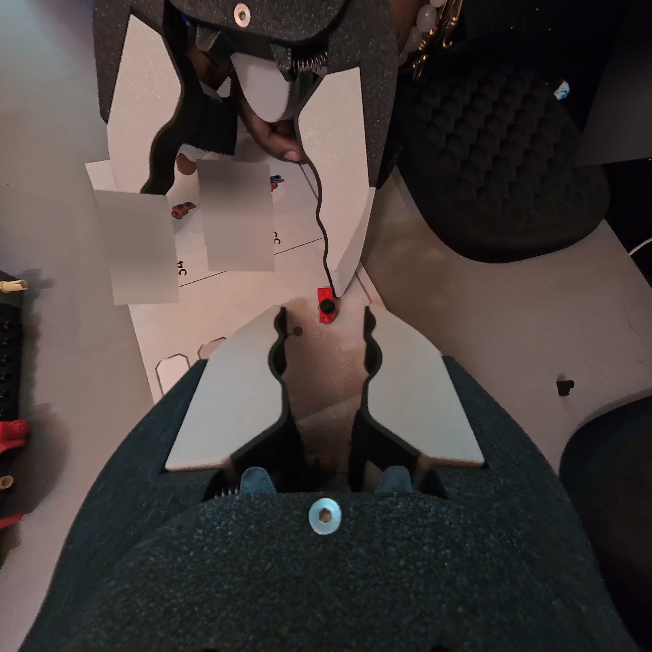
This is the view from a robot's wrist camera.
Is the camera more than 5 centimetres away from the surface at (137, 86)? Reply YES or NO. YES
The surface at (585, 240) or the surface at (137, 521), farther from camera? The surface at (585, 240)
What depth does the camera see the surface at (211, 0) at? About 9.4 centimetres
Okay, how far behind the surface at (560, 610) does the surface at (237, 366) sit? About 5.0 centimetres
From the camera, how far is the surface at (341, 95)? About 10.5 centimetres
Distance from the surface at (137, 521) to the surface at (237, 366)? About 4.5 centimetres
